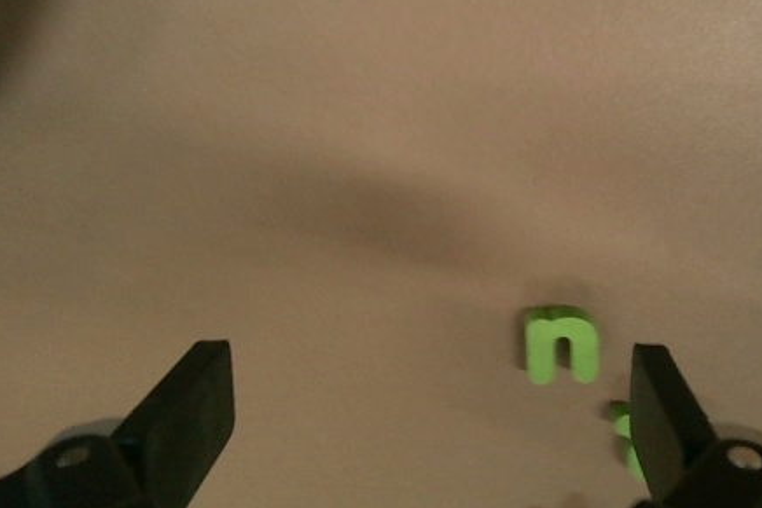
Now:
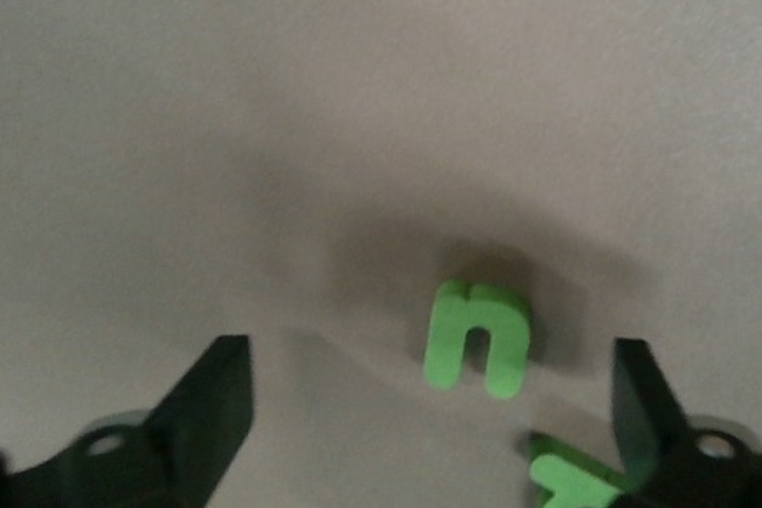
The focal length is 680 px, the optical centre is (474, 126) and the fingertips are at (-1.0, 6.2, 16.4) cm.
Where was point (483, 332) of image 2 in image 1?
[565, 339]
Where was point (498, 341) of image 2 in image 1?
[576, 344]
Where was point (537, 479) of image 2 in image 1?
[620, 433]
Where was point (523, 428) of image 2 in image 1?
[604, 400]
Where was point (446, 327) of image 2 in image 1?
[538, 341]
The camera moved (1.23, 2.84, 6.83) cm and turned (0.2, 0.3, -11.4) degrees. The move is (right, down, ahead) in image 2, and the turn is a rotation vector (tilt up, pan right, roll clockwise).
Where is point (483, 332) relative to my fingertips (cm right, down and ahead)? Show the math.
In image 1: (565, 339)
Lens distortion: small
Corrected for the turn = (565, 339) rotated by (-0.2, -0.3, 11.4) degrees = (517, 355)
Disparity in x = 517 - 483 = 34 px
Pixels from centre = 517 - 474 = 43 px
Depth = (focal length · move right - pixels from centre · move ahead) / disparity = (680 · 1.23 - 43 · 6.83) / 34 = (836.4 - 293.69) / 34 = 542.71 / 34 = 16.0 cm
Right of the camera = (x - centre x) · depth / focal length = (483 - 474) · 16.0 / 680 = 0.2 cm
Down from the camera = (y - centre y) · depth / focal length = (332 - 126) · 16.0 / 680 = 4.8 cm
From the fingertips = (right, down, depth) - fingertips = (0.2, 4.8, 16.0) - (-1.0, 6.2, 16.4) = (1.2, -1.4, -0.4) cm
Between the fingers? maybe
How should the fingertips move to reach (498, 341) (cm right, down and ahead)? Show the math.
In image 1: (576, 344)
Lens distortion: small
Corrected for the turn = (576, 344) rotated by (-0.2, -0.3, 11.4) degrees = (527, 362)
Disparity in x = 527 - 498 = 29 px
Pixels from centre = 527 - 474 = 53 px
Depth = (focal length · move right - pixels from centre · move ahead) / disparity = (680 · 1.23 - 53 · 6.83) / 29 = (836.4 - 361.99) / 29 = 474.41 / 29 = 16.4 cm
Right of the camera = (x - centre x) · depth / focal length = (498 - 474) · 16.4 / 680 = 0.6 cm
Down from the camera = (y - centre y) · depth / focal length = (341 - 126) · 16.4 / 680 = 5.2 cm
From the fingertips = (right, down, depth) - fingertips = (0.6, 5.2, 16.4) - (-1.0, 6.2, 16.4) = (1.6, -1.0, 0.0) cm
Between the fingers? maybe
